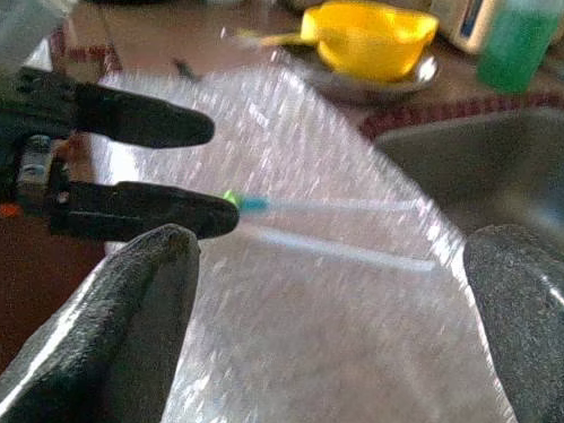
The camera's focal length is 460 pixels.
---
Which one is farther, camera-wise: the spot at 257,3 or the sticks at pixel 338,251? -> the spot at 257,3
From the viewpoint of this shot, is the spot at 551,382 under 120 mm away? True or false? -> true
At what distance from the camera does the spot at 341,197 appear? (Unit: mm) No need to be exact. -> 283 mm
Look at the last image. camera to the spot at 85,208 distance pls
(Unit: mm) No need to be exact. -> 183 mm
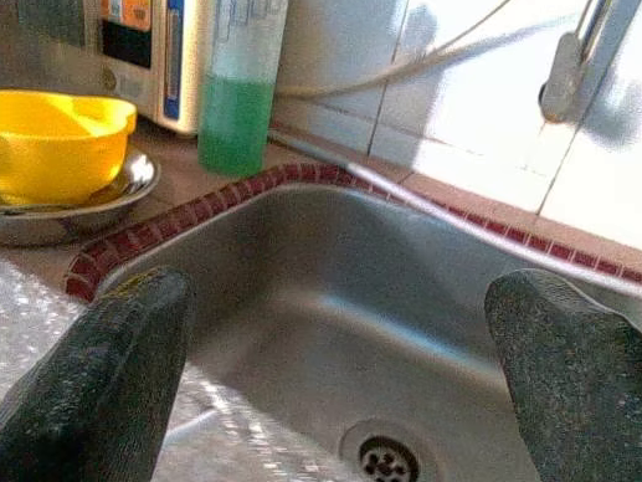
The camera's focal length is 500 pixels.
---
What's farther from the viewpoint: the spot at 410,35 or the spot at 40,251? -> the spot at 410,35
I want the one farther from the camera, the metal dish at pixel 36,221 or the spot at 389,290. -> the spot at 389,290
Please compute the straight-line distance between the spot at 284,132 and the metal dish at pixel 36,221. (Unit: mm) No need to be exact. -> 336 mm
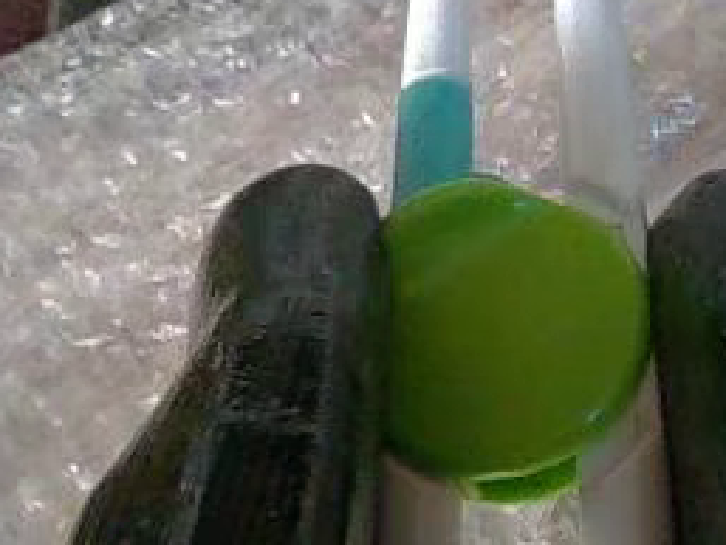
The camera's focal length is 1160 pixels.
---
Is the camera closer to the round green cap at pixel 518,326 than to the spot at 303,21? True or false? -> true
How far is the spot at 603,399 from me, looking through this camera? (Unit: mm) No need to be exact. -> 87 mm
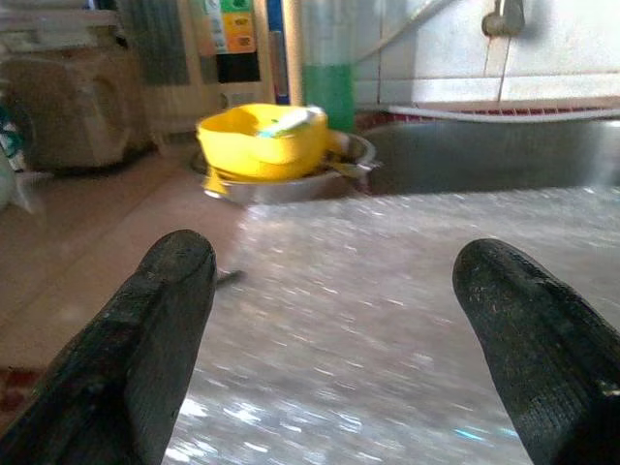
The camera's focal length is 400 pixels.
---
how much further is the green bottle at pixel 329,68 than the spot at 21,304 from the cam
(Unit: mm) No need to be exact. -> 211 mm
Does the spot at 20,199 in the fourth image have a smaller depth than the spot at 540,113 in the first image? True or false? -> true
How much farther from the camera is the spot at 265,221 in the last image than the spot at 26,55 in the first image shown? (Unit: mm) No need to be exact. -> 95 mm
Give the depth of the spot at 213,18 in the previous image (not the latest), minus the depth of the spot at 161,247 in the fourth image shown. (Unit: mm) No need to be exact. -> 102 mm
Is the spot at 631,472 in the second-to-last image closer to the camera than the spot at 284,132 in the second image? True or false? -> true
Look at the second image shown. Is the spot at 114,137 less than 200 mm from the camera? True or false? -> false
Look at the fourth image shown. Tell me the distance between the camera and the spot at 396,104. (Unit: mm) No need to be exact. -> 604 mm
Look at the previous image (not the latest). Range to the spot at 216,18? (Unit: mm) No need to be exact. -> 190 mm
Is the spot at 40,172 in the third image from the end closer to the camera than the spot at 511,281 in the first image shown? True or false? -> false
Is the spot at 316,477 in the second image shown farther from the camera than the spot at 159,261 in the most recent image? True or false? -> true
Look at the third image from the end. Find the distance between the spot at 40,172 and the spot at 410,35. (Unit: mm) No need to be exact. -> 368 mm
